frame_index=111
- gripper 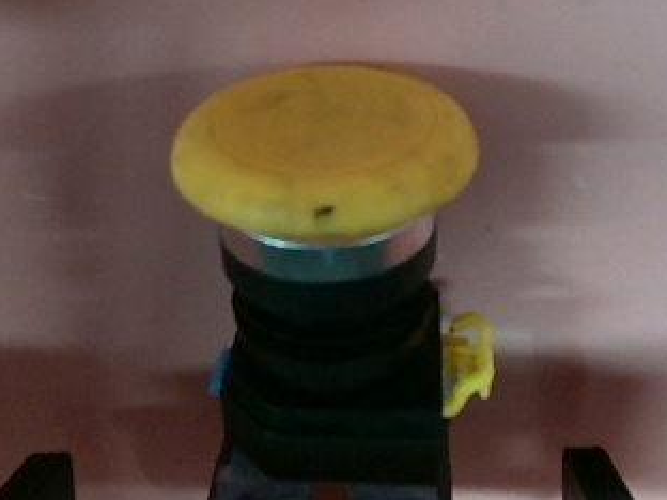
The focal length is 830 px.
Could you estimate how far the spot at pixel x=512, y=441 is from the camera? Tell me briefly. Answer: Its depth is about 15.5 cm.
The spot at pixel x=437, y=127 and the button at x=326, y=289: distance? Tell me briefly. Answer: I'd say 2.5 cm.
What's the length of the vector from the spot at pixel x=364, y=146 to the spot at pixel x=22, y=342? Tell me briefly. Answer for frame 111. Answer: Best guess: 8.5 cm.
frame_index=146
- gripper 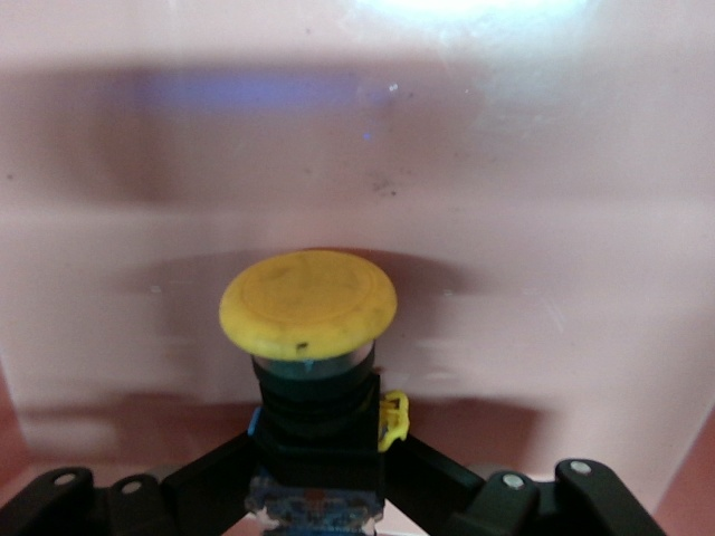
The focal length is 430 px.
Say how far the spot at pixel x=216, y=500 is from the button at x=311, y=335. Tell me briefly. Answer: Close to 4.7 cm.
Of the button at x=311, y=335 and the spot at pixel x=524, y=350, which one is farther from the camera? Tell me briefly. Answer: I think the spot at pixel x=524, y=350.
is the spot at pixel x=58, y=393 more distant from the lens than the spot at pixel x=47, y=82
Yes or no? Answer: yes
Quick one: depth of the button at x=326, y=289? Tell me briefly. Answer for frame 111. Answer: 10.5 cm from the camera.
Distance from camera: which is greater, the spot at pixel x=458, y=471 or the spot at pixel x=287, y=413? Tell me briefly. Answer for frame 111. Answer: Probably the spot at pixel x=458, y=471.
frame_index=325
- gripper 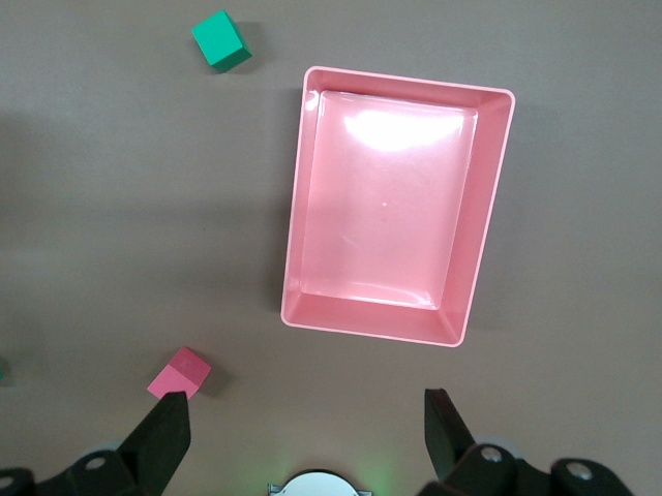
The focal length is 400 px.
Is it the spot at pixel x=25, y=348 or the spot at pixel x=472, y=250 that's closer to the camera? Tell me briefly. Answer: The spot at pixel x=472, y=250, by the look of it.
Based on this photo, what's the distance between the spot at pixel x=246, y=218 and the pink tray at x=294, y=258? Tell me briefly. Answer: I get 11.1 cm.
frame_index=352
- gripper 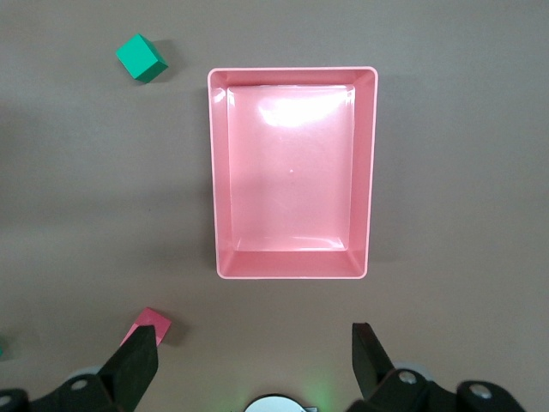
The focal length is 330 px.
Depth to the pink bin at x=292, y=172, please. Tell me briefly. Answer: I'd estimate 59.1 cm.
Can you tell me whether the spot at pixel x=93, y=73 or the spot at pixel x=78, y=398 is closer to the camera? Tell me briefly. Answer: The spot at pixel x=78, y=398.
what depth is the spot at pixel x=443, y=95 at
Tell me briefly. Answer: Its depth is about 55.6 cm.
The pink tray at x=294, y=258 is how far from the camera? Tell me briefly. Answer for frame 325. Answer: Looks like 54.1 cm.
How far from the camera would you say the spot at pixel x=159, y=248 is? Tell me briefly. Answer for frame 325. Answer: 61.5 cm or so.
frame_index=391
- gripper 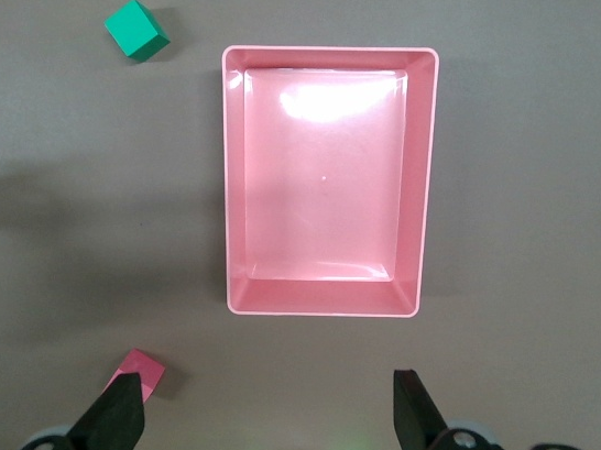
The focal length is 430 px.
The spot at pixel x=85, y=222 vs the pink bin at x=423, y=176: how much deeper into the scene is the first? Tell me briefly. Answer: Approximately 11.3 cm.
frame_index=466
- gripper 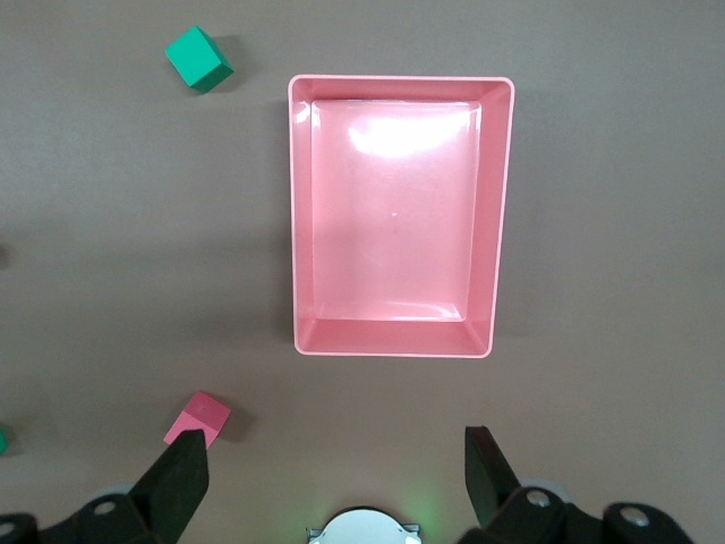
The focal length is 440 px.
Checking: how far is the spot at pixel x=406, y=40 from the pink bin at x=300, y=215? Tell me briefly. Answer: My estimate is 25.3 cm.
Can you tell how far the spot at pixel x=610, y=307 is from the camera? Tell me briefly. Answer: 61.7 cm, roughly.
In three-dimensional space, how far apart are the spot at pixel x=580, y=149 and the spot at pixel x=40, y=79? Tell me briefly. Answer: It's about 70.2 cm.
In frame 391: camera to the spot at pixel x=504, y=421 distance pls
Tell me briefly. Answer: It's 68.5 cm away.
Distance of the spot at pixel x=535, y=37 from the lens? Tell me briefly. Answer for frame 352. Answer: Depth: 53.2 cm.
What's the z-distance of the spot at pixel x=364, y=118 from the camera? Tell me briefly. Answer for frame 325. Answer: Depth: 54.9 cm.
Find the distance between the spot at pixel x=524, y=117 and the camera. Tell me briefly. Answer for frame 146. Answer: The spot at pixel x=524, y=117 sits about 9.5 cm away.
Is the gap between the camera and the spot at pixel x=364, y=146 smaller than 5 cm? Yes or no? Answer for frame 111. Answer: no
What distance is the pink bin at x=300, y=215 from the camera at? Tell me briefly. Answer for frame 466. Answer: The pink bin at x=300, y=215 sits about 53.0 cm away.
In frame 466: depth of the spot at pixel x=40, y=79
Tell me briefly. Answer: I'd say 55.8 cm.
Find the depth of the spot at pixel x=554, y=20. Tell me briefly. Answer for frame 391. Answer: Roughly 54.3 cm.
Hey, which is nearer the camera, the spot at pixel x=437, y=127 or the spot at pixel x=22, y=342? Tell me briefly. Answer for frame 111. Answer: Should be the spot at pixel x=437, y=127.
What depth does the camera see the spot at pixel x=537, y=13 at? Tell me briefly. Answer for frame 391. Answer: The depth is 54.2 cm.
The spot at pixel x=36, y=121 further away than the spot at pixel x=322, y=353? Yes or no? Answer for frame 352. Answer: no
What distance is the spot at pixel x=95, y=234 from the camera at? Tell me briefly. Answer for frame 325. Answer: Somewhere near 61.4 cm.
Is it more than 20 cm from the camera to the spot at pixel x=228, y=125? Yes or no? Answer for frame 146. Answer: no
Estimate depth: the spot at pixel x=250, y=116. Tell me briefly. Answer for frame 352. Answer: Its depth is about 57.0 cm.
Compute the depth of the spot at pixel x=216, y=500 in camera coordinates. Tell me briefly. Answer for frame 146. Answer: About 9.5 cm.
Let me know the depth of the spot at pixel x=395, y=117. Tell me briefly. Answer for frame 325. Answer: Around 54.6 cm.
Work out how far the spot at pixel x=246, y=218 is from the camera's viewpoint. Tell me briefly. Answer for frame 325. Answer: The depth is 59.6 cm.
